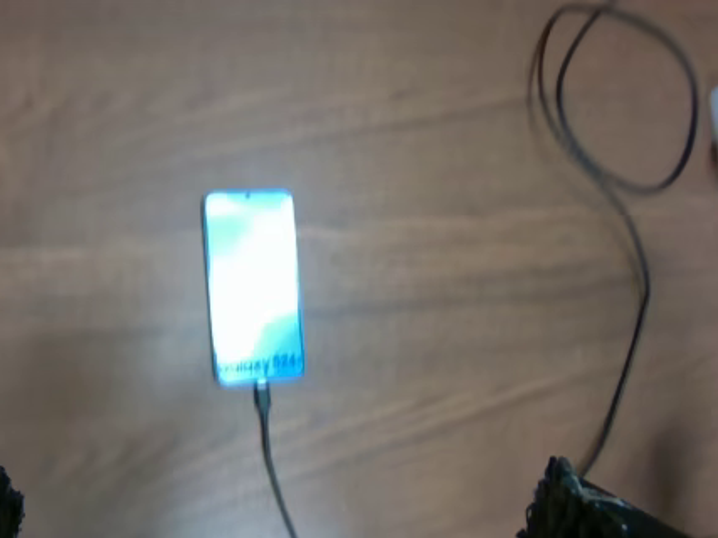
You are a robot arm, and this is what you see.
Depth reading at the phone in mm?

452 mm.

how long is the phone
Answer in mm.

160 mm.

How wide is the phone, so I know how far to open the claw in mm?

77 mm.

